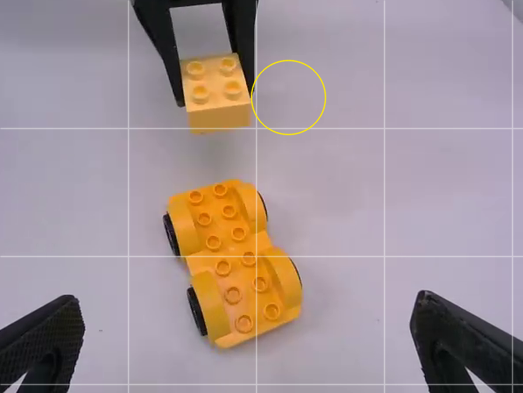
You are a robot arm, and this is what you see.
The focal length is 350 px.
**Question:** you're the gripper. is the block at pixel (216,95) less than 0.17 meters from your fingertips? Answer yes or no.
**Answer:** yes

